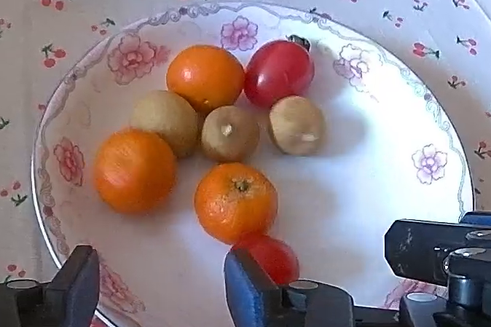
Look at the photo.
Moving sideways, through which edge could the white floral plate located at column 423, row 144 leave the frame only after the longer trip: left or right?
Left.
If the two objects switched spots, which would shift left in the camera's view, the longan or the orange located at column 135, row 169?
The longan.
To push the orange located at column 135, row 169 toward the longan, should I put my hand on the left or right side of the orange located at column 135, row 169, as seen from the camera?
Left.
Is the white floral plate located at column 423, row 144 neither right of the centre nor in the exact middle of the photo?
No.
